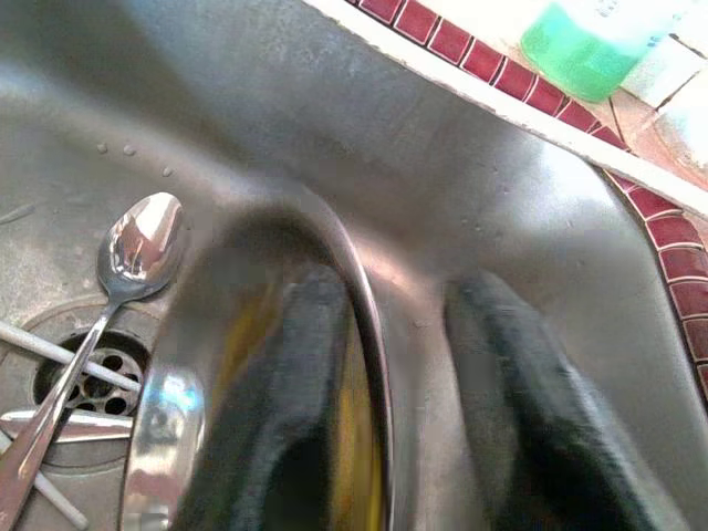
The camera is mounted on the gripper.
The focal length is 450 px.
[request] Give the depth of the surface at (64, 212) relative to the camera. (in cm)
[reply] 25.2 centimeters
[request] Range to the surface at (80, 195) in cm?
[reply] 26.0 centimeters
[request] the surface at (134, 404) vs the surface at (219, 138), which is further away
[reply] the surface at (219, 138)
[request] Find the distance between the surface at (568, 202) and the camera. (in cm)
[reply] 22.3 centimeters
